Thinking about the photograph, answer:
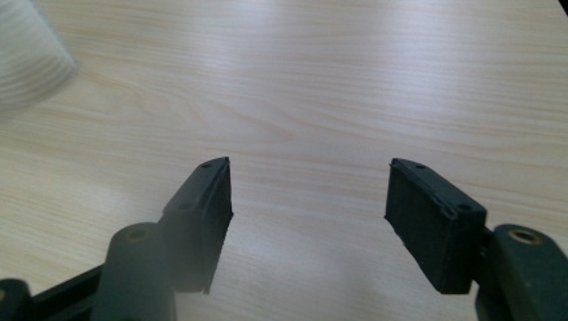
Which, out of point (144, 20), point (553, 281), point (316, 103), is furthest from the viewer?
point (144, 20)

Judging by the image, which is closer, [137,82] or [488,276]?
[488,276]

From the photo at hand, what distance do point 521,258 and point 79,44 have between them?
0.326 meters

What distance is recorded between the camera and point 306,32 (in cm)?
24.7

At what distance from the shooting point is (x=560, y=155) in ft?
0.519

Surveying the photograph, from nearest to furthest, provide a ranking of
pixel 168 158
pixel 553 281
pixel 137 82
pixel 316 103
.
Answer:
pixel 553 281
pixel 168 158
pixel 316 103
pixel 137 82

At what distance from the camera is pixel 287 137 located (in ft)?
0.581

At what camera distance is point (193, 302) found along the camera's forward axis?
12.3 centimetres

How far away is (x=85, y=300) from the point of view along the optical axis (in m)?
0.061

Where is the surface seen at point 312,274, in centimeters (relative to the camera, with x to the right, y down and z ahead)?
(1.3, 5.1, 12.8)

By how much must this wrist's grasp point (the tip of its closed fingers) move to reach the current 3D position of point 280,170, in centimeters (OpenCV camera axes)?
(-1.0, -0.1, 5.0)

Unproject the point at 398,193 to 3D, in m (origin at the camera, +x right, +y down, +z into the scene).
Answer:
(0.037, 0.011, 0.094)

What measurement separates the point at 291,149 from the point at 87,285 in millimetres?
124

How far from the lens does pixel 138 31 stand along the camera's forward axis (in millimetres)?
264

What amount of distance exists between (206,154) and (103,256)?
7.2 cm

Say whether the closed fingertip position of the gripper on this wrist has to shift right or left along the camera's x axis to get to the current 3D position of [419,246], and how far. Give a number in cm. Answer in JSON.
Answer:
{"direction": "right", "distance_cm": 3.0}

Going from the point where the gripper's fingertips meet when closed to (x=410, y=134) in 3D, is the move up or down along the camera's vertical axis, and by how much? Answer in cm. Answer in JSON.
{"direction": "up", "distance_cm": 2.2}

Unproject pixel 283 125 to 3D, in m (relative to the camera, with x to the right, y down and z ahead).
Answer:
(0.000, -0.022, 0.183)

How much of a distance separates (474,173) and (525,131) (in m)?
0.049

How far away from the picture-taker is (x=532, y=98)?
0.186m

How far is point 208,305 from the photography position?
0.123m

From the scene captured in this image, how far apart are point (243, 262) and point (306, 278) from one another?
29mm

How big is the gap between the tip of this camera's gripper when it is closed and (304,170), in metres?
0.049

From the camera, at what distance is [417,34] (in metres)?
0.237

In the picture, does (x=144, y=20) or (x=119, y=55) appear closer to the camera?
(x=119, y=55)

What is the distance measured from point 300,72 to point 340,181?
9.7cm

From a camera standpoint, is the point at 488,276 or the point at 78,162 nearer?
the point at 488,276
